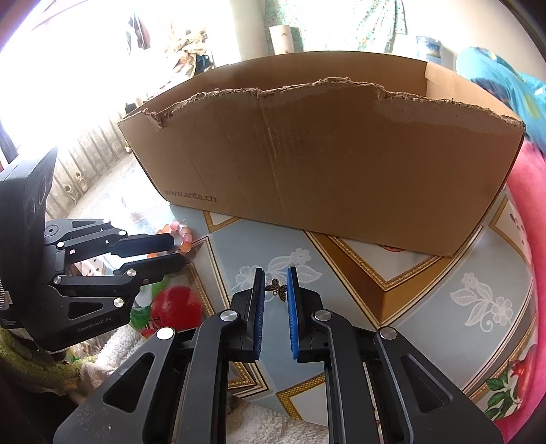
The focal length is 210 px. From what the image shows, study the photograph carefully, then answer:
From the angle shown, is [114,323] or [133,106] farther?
[133,106]

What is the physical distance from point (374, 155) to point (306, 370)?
0.13 meters

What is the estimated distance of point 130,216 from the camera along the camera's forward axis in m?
0.24

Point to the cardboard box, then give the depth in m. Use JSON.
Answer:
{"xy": [324, 164], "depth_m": 0.117}

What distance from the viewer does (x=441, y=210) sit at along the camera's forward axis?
10.4cm

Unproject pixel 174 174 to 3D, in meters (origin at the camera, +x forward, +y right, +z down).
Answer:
(0.181, -0.101, -0.049)

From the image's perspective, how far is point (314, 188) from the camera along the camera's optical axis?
13.6cm

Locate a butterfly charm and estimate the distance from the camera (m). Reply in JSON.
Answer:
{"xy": [278, 290], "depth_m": 0.147}

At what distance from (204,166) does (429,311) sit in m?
0.20

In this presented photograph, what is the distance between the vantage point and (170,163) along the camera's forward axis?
0.17m

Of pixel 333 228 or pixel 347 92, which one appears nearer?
pixel 347 92

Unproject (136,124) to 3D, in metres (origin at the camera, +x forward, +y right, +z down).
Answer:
(0.139, -0.126, -0.089)

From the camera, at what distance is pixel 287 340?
12.6cm

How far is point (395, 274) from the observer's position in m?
0.14

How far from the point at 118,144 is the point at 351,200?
8.579 feet

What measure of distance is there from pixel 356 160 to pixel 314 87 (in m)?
0.04

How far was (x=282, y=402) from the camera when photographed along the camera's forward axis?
3.86 inches

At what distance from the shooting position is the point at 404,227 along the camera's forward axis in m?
0.13

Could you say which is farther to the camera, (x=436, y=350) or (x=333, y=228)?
(x=333, y=228)
